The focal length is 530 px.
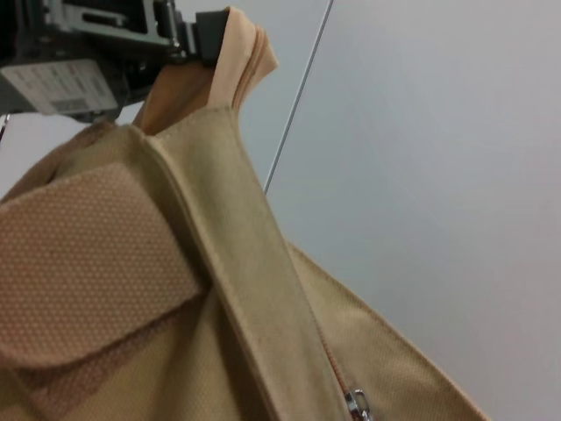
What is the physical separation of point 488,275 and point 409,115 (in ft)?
0.488

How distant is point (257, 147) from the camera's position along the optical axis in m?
0.506

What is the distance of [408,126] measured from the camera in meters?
0.457

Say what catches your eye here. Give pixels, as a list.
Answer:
- bag [131, 289]
- slider [355, 403]

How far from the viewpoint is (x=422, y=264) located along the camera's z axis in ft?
1.404

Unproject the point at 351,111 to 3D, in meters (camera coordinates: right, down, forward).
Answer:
(0.059, -0.090, 0.478)

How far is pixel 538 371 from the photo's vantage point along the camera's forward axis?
0.383m

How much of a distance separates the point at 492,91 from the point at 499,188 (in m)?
0.081

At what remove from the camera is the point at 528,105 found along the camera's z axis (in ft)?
1.395

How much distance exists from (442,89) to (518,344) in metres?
0.213

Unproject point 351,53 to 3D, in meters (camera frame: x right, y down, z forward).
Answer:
(0.059, -0.145, 0.488)

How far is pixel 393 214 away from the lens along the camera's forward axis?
0.446 m

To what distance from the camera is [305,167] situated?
48.4 cm

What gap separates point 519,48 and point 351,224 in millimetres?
197

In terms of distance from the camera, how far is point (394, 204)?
0.447 m
